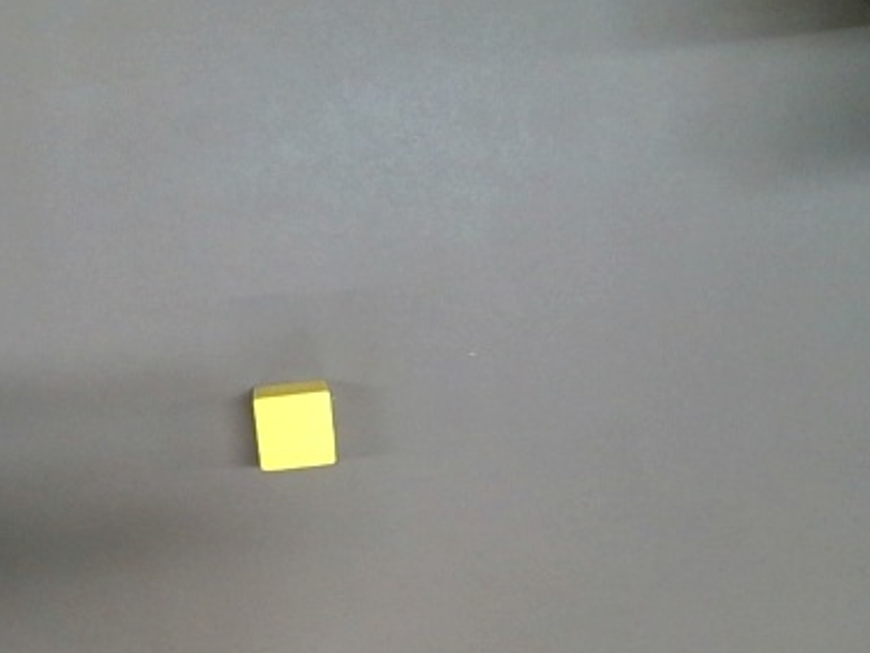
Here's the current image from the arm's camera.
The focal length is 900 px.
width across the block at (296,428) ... 2.2 inches
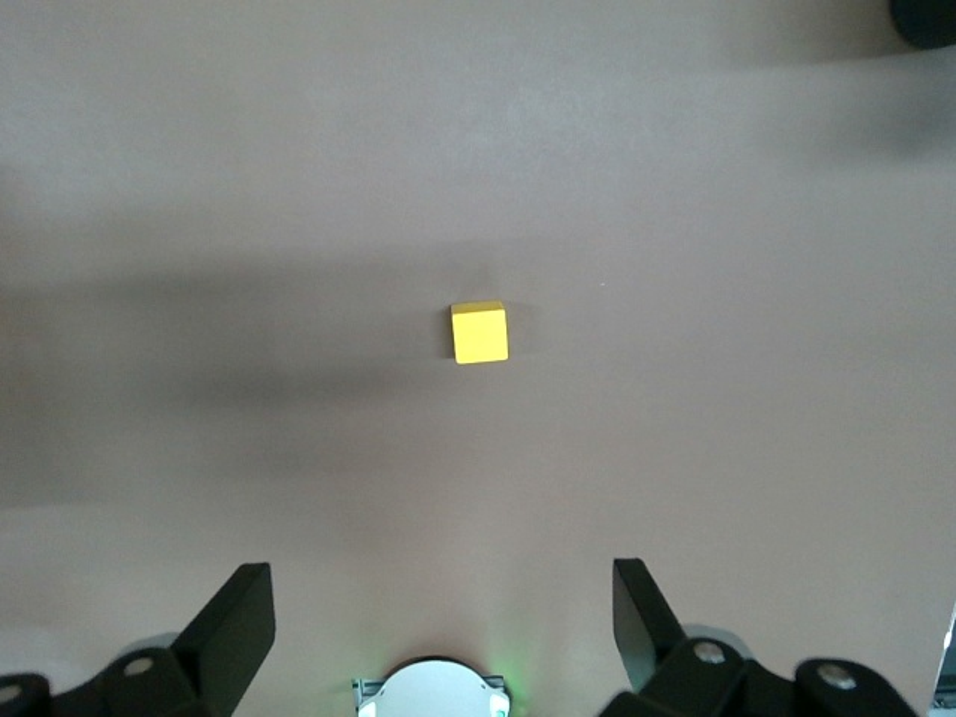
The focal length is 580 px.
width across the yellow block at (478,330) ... 2.0 inches
